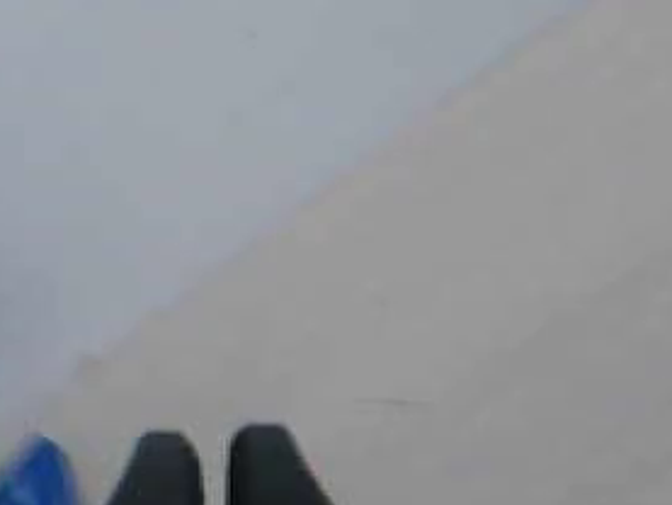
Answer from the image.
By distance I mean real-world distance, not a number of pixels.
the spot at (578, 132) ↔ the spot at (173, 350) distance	10.5 inches
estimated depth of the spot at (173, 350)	27.8 inches
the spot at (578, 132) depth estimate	23.4 inches
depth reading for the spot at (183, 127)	26.1 inches
